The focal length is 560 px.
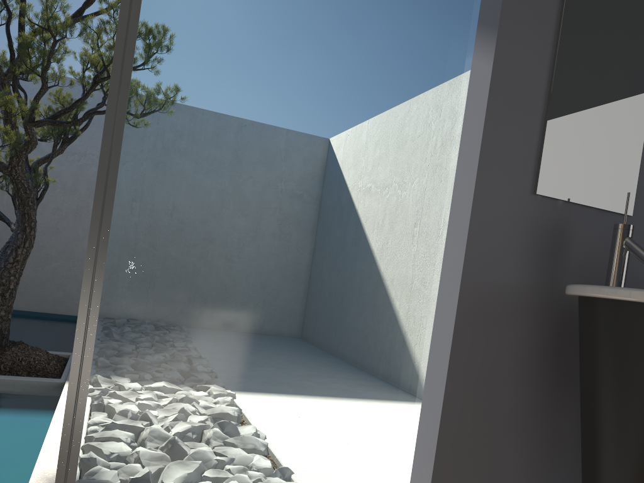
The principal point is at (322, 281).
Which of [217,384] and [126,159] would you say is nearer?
[126,159]

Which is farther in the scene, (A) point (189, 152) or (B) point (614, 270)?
(B) point (614, 270)

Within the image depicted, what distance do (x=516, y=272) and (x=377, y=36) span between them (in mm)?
723

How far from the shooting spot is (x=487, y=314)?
1478 millimetres

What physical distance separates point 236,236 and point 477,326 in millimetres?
670

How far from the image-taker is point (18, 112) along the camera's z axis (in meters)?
3.09

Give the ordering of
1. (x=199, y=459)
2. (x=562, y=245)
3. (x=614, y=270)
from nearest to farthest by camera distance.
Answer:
(x=199, y=459) < (x=614, y=270) < (x=562, y=245)

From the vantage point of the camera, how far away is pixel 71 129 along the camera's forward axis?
417cm

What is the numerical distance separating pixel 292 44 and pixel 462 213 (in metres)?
0.61

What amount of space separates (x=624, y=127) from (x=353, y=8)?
840mm

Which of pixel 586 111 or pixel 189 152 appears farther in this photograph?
pixel 586 111

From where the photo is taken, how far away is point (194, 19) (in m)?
1.28

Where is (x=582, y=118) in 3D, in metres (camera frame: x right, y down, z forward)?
(0.72, -0.45, 1.53)

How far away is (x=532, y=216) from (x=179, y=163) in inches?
36.7

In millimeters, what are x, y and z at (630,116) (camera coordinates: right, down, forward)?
(882, -473, 1591)

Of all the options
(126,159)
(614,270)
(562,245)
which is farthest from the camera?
(562,245)

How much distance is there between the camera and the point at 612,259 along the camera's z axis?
1465 millimetres

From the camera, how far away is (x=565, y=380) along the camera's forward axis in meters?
1.59

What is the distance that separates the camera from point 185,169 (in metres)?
1.30

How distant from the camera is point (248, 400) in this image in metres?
1.39

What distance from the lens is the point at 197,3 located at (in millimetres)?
1284

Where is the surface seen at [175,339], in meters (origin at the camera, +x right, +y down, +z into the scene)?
(-0.35, 0.14, 1.32)

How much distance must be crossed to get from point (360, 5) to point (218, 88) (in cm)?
44
